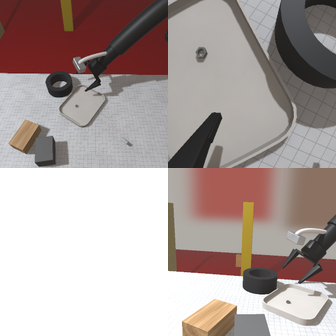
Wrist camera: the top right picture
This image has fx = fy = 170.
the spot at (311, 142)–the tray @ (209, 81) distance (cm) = 11.2
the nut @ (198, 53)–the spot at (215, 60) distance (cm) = 1.8
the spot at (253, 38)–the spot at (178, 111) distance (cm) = 10.1
